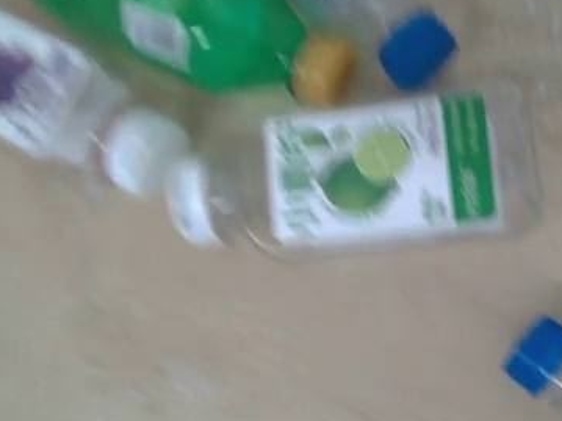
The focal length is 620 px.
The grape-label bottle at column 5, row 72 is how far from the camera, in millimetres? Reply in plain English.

The camera is separated from the grape-label bottle at column 5, row 72 by 290 millimetres.

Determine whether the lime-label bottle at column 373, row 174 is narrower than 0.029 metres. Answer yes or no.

No

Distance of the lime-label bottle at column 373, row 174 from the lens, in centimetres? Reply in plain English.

The distance from the camera to the lime-label bottle at column 373, row 174 is 26 centimetres.

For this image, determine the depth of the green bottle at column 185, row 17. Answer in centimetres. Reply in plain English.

The distance from the camera to the green bottle at column 185, row 17 is 26 centimetres.

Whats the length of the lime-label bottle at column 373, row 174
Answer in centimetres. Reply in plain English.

In real life, the lime-label bottle at column 373, row 174 is about 15 centimetres long.

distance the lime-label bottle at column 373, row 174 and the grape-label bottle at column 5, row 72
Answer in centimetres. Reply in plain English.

A straight line from the lime-label bottle at column 373, row 174 to the grape-label bottle at column 5, row 72 would be 19 centimetres long.

